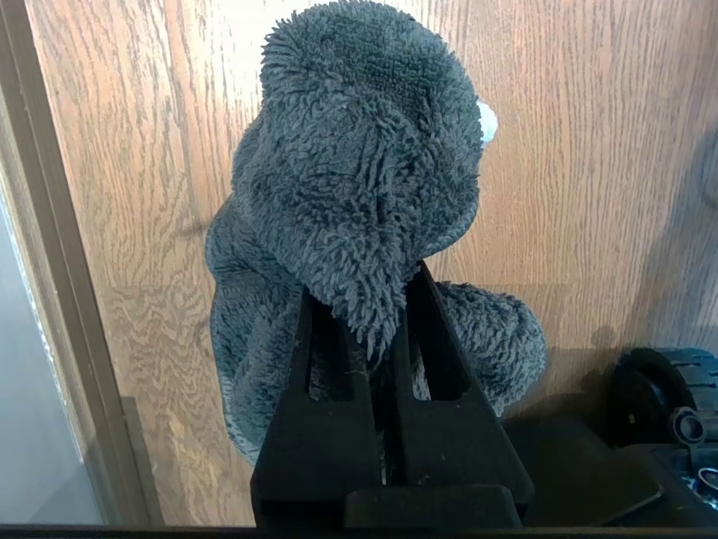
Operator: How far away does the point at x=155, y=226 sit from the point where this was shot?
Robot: 49.6 cm.
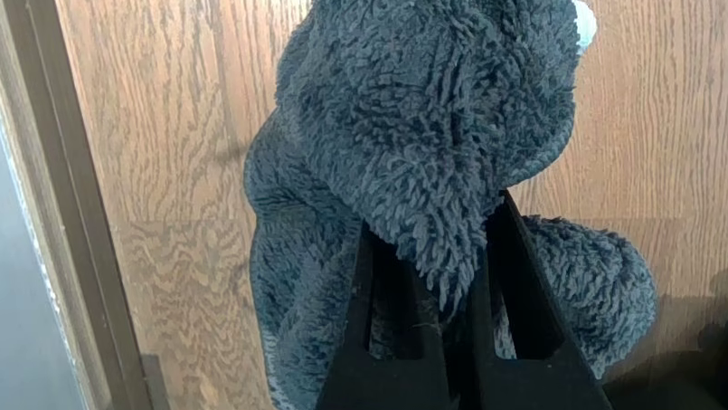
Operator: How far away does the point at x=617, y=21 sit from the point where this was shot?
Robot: 44.9 cm.
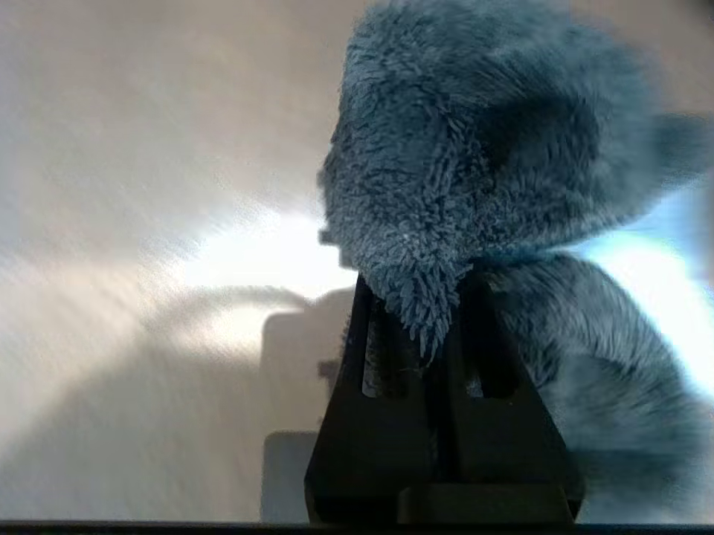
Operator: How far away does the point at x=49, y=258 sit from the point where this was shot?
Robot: 16.9 cm.
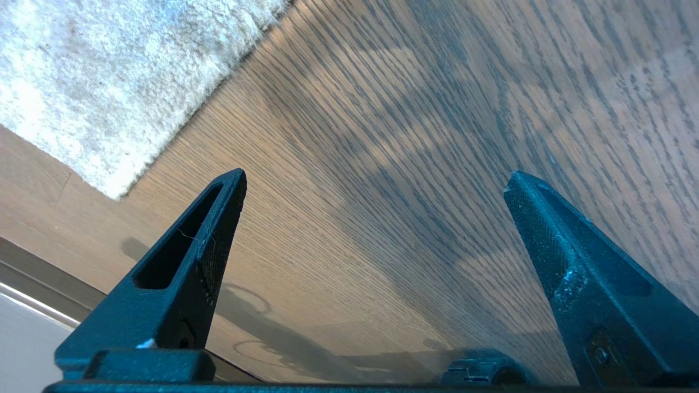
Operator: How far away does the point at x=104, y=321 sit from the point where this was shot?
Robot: 6.4 cm.
